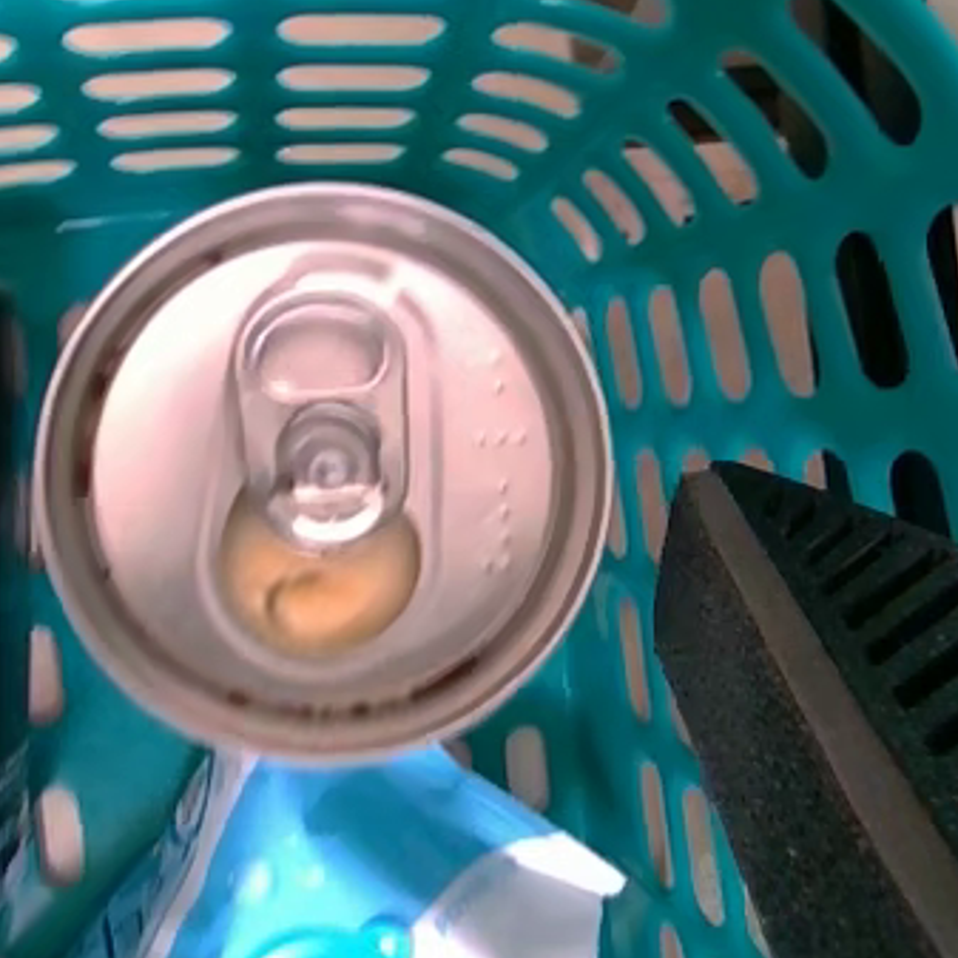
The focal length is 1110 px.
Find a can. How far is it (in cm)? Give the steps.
Pixel: (496, 461)
Edge pixels: (266, 758), (379, 189)
Apparent span = sqrt((379 - 266)^2 + (758 - 189)^2) = 580 px
Real span: about 5.6 cm
Depth = focal length * real span / apparent span = 1110 * 5.6 / 580 = 10.7 cm
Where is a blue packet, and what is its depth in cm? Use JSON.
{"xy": [280, 942], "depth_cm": 20.0}
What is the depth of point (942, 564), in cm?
9.3
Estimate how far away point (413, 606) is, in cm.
10.8
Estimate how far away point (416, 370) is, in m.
0.108
